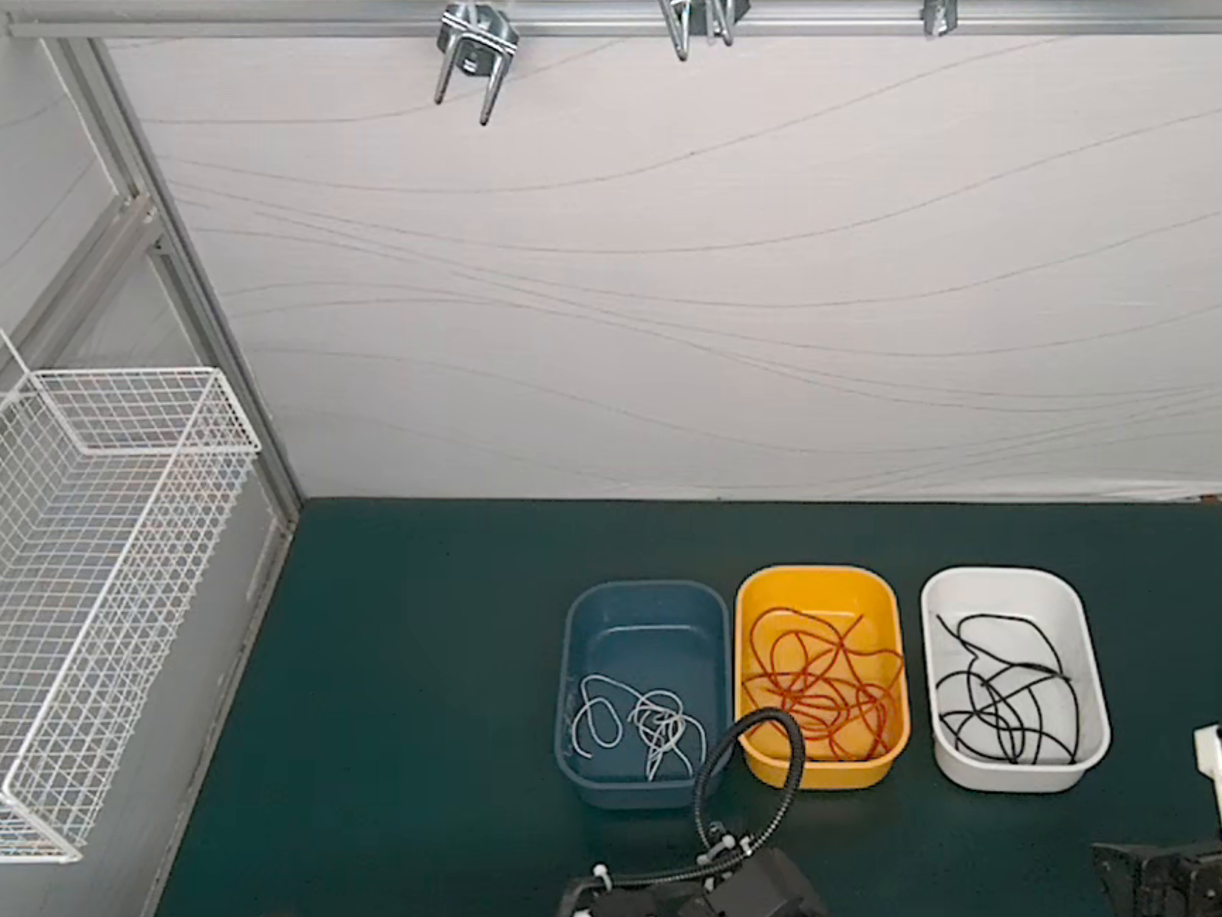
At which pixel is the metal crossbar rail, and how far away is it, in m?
(21, 9), 0.786 m
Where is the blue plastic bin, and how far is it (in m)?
(647, 669), 1.082 m
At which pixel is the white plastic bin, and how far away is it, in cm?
(1019, 701), 104.8 cm
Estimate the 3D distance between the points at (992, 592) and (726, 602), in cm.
28.1
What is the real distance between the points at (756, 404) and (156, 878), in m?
0.748
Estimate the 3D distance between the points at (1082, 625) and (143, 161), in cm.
97.6
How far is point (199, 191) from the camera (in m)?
0.959
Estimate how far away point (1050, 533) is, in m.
1.230
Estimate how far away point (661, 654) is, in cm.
108.0
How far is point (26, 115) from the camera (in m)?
0.824
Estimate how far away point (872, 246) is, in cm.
99.9
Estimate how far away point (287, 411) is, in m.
1.151
